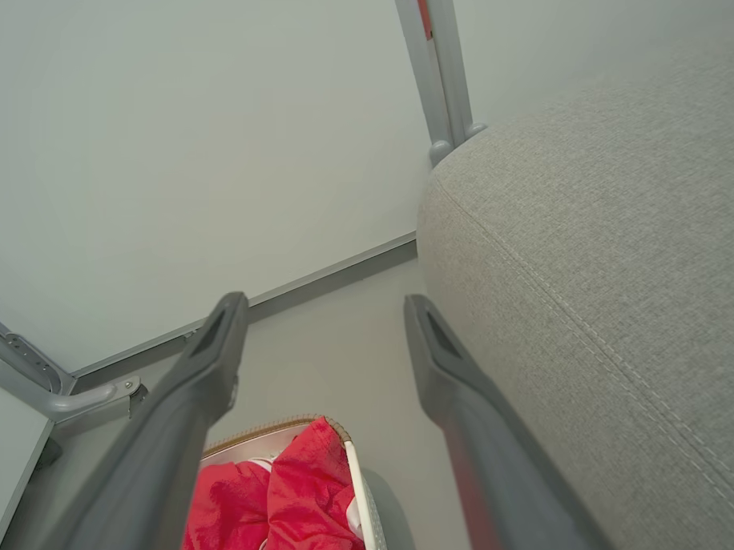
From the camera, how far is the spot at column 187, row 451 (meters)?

About 0.067 meters.

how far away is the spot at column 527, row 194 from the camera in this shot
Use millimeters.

About 339 millimeters.

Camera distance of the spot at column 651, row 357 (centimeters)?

About 21.6 centimeters.

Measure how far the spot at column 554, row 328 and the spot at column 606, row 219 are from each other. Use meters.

About 0.080 meters.

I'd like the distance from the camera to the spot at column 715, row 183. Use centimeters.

About 25.9 centimeters.

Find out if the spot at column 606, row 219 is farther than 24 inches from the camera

No.

